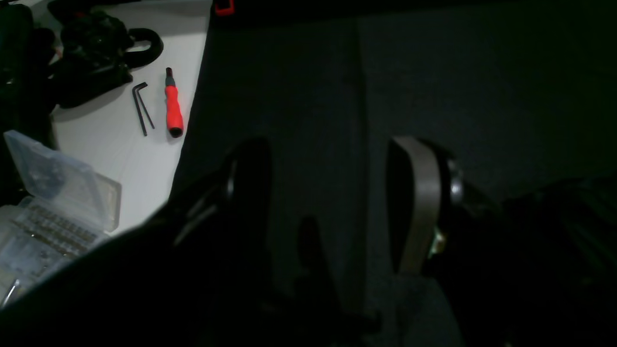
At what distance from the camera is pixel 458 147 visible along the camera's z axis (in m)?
0.322

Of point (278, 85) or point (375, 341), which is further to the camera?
point (278, 85)

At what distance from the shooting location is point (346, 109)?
0.379m

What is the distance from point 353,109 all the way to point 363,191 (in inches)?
4.26

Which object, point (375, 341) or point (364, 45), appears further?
point (364, 45)

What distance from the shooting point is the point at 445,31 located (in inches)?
15.98

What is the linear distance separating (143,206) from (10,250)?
11.9 cm

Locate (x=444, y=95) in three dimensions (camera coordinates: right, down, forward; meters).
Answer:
(0.157, -0.091, 0.358)

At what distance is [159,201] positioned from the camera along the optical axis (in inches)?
14.64

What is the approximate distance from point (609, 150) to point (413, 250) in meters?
0.341

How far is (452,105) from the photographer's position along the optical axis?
34.9cm

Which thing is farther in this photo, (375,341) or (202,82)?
(202,82)

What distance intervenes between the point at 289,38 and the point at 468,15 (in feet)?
0.802

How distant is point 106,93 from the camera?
48.2 centimetres

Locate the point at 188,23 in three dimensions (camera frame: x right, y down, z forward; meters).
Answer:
(-0.188, -0.237, 0.531)

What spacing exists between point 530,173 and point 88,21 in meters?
0.549

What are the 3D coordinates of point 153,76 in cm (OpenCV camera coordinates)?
(-22.0, -13.8, 48.1)

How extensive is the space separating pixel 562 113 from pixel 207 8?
530mm

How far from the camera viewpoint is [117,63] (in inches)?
17.25

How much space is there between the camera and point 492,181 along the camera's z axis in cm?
29.6

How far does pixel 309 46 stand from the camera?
0.445m
